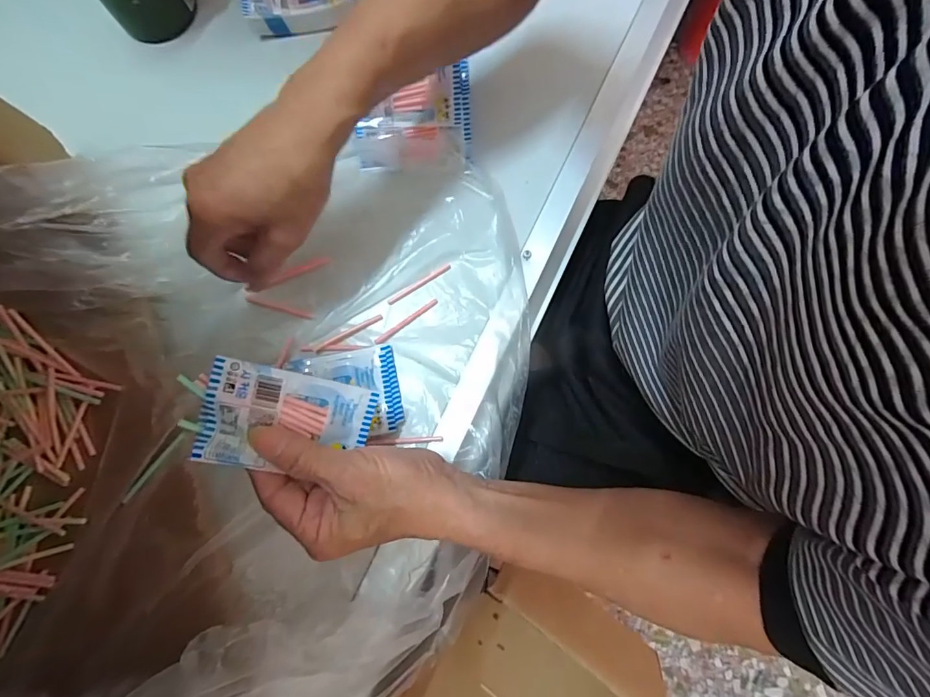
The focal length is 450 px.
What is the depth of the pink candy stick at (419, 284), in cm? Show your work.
Edges: (387, 303), (450, 265)
True size ≈ 6.5 cm
Apparent size = √((450 − 387)² + (303 − 265)²) = 74 px
Distance = focal length × true size ÷ apparent size = 450 × 6.5 ÷ 74 = 39.5 cm
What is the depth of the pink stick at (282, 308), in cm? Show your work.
Edges: (246, 297), (311, 318)
True size ≈ 5.9 cm
Apparent size = √((311 − 246)² + (318 − 297)²) = 68 px
Distance = focal length × true size ÷ apparent size = 450 × 5.9 ÷ 68 = 39.0 cm
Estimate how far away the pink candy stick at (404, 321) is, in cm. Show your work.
Edges: (376, 344), (437, 300)
True size ≈ 6.5 cm
Apparent size = √((437 − 376)² + (344 − 300)²) = 75 px
Distance = focal length × true size ÷ apparent size = 450 × 6.5 ÷ 75 = 39.0 cm
